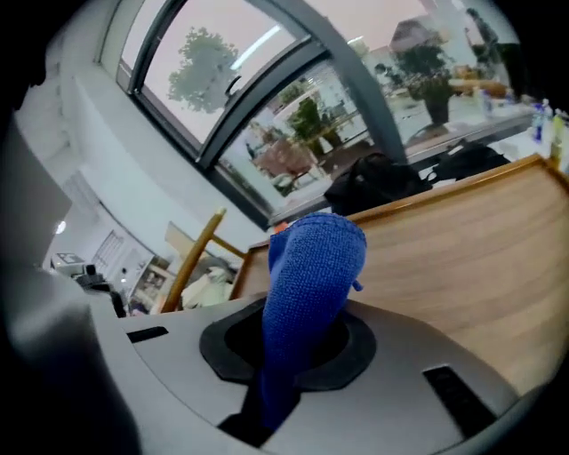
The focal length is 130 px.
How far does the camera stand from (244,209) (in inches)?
35.25

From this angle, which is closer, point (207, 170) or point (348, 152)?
point (348, 152)

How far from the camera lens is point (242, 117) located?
0.482 meters

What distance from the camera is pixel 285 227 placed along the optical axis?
88.4 centimetres

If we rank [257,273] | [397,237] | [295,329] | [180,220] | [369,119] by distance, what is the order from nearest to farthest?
1. [295,329]
2. [397,237]
3. [257,273]
4. [369,119]
5. [180,220]

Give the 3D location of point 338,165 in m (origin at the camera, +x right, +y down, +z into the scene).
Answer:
(0.249, -0.324, 0.654)

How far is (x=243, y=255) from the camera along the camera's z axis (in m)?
0.349

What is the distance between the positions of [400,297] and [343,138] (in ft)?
2.200

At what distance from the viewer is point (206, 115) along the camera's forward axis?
20.16 inches

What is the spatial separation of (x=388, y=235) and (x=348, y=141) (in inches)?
23.35

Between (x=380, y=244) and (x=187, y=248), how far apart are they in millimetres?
1392

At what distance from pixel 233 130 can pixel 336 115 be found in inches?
18.80

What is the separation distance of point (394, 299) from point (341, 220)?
0.393 ft

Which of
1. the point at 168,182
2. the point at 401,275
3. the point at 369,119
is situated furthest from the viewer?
the point at 168,182

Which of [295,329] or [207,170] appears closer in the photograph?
[295,329]

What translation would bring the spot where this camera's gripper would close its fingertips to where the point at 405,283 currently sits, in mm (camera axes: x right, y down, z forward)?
(127, 5, 3)

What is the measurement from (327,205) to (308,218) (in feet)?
2.307

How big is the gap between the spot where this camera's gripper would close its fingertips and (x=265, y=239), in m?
0.899

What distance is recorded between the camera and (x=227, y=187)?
82.7cm

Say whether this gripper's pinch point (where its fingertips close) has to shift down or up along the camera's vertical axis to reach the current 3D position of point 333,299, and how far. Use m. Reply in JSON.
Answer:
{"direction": "up", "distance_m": 0.020}

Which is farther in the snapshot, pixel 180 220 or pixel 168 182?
pixel 180 220

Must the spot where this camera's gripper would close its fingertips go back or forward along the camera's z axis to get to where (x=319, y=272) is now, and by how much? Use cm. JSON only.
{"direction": "back", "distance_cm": 5.1}

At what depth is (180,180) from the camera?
601 millimetres

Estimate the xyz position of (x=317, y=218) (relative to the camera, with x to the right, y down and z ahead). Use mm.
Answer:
(14, -5, 69)

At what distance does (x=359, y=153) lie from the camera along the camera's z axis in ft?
1.873

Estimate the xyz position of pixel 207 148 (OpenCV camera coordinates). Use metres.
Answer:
(-0.467, -0.439, 0.622)

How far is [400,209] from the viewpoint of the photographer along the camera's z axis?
15.1 centimetres
